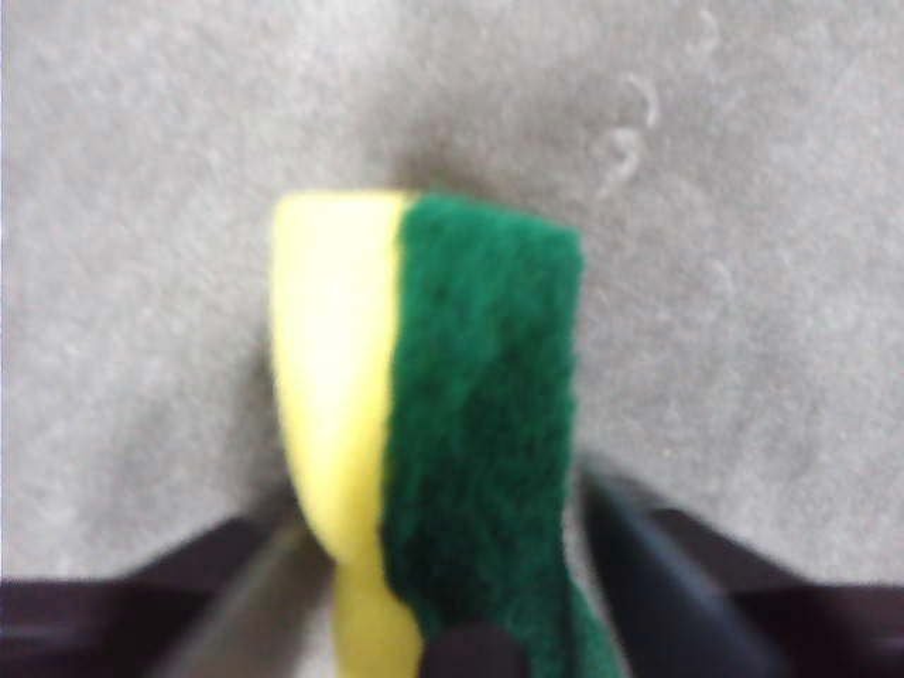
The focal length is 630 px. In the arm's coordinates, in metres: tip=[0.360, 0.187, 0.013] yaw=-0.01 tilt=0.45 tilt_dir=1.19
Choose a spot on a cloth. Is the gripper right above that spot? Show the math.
Cloth: at (423, 423)
Spot straight below the gripper: (462, 460)
Gap right in the picture ≈ -0.013 m
Gap up in the picture ≈ 0.011 m
Picture right, in the arm's axes = (cos(yaw), sin(yaw)) = (cos(-0.01), sin(-0.01)) = (1.000, -0.010)
Picture up, in the arm's axes = (-sin(yaw), cos(yaw)) = (0.010, 1.000)
Move = gap right · picture right + gap up · picture up = -0.013 · (1.000, -0.010) + 0.011 · (0.010, 1.000) = (-0.013, 0.011) m
Goal = tip + move = (0.360, 0.187) + (-0.013, 0.011) = (0.347, 0.198) m
Distance to move = √((-0.013)² + 0.011²) = 0.017 m
Lined up (within 0.02 m)? 0.017 < 0.02, so yes
